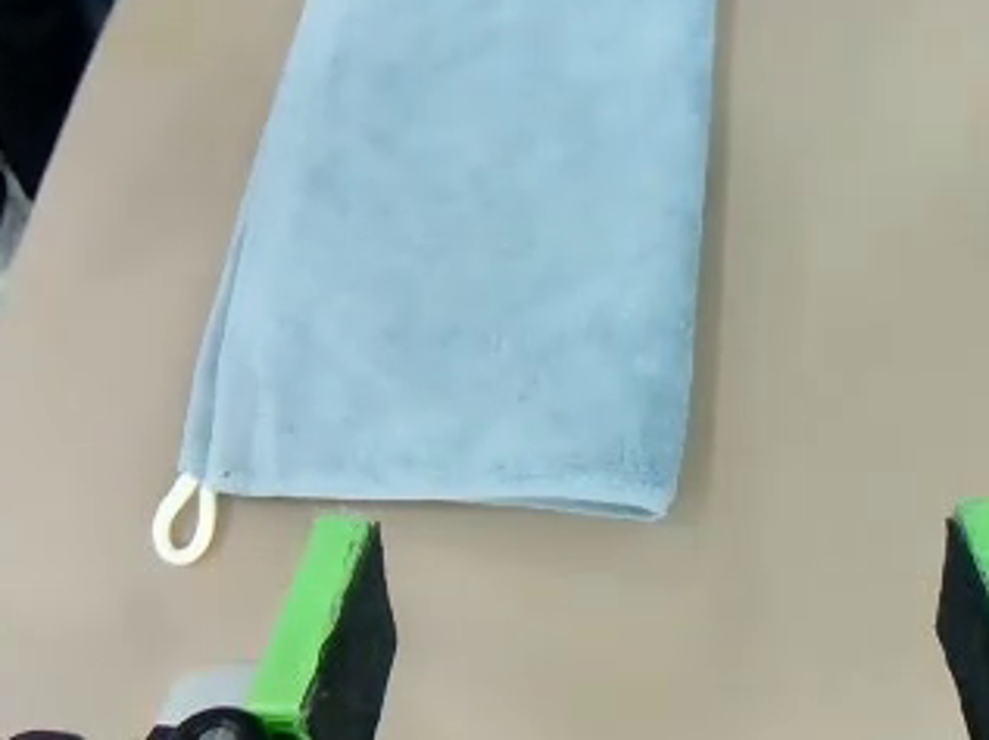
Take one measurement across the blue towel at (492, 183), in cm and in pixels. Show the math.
Real span: about 18.0 cm
Edge pixels: (252, 163), (706, 201)
Span in pixels = sqrt((706 - 252)^2 + (201 - 163)^2) = 456 px
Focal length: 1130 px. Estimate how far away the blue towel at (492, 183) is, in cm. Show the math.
Distance from the camera = focal length * real span / span in pixels = 1130 * 18.0 / 456 = 44.6 cm
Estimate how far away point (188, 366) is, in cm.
38.9
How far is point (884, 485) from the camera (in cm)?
38.6
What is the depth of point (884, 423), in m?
0.40
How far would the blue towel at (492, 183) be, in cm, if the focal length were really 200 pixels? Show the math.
Distance from the camera = focal length * real span / span in pixels = 200 * 18.0 / 456 = 7.9 cm
